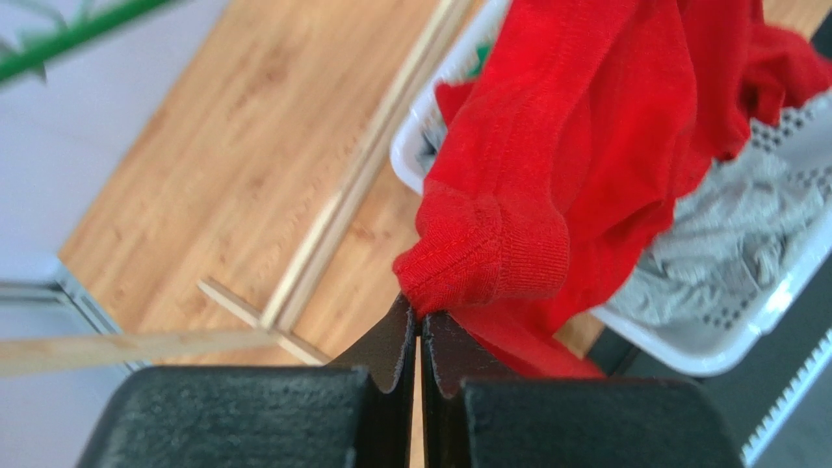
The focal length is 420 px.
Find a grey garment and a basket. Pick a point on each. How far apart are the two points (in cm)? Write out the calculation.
Grey garment: at (720, 254), depth ≈ 31.9 cm
Basket: at (700, 346), depth ≈ 33.5 cm
Gap in the image plane ≈ 7.5 cm
Depth gap = 33.5 − 31.9 = 1.6 cm
Straight-line distance = √(gap in the image plane² + depth gap²) = √(7.5² + 1.6²) = 7.7 cm
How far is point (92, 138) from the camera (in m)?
0.610
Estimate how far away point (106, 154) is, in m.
0.639
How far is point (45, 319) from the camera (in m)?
0.638
